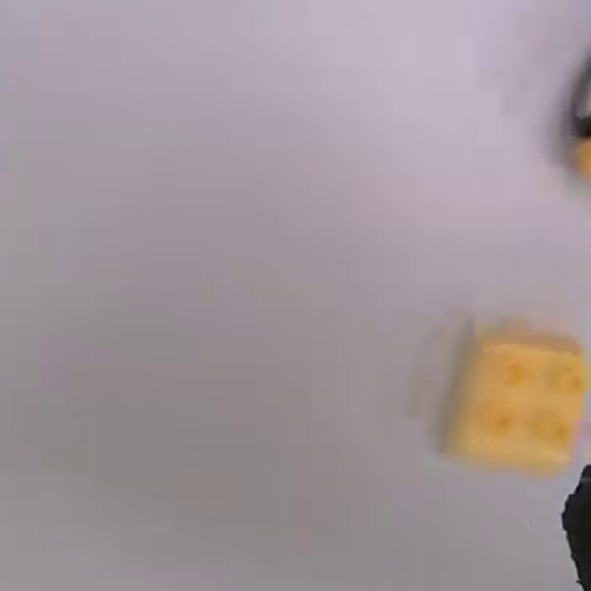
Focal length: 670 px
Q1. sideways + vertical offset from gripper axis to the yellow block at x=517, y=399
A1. right by 83 millimetres; down by 54 millimetres

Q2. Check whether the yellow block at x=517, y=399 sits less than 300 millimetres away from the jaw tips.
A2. yes

